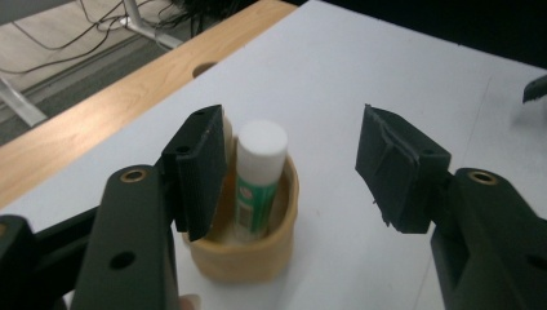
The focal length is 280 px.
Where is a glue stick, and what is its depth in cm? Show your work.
Position in the image: (262, 141)
Opposite edges: (237, 180), (278, 181)
Size in pixels = √((278 - 237)² + (181 - 180)²) = 41 px
Actual size ≈ 2.2 cm
Depth = focal length × actual size / size in pixels = 280 × 2.2 / 41 = 15.0 cm
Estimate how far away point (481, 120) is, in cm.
30.8
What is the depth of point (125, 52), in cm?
167.4
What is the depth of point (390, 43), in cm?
40.9
